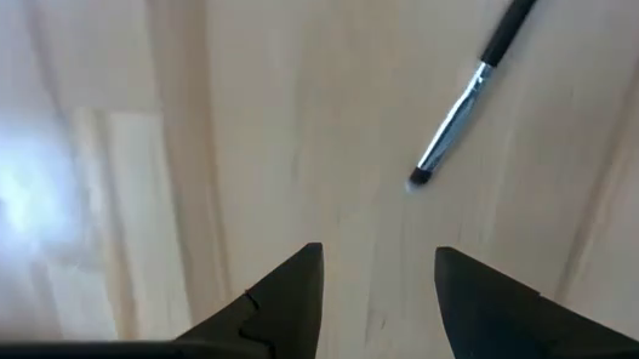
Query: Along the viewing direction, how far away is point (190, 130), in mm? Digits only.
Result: 158
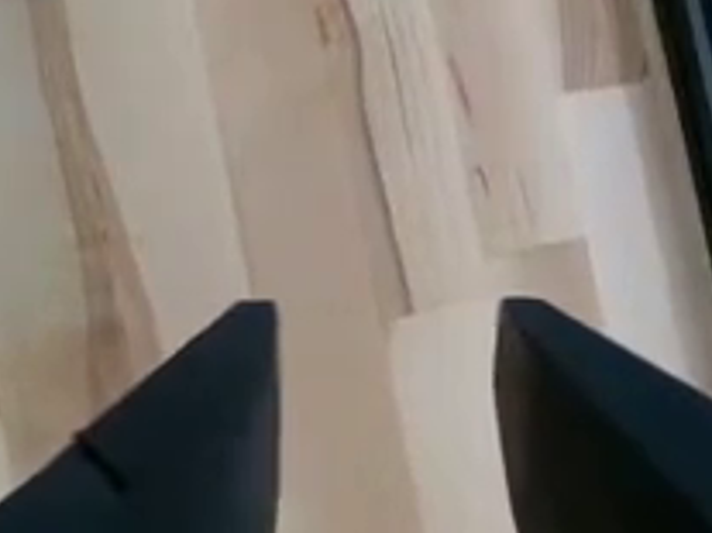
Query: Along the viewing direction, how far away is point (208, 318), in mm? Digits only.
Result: 379
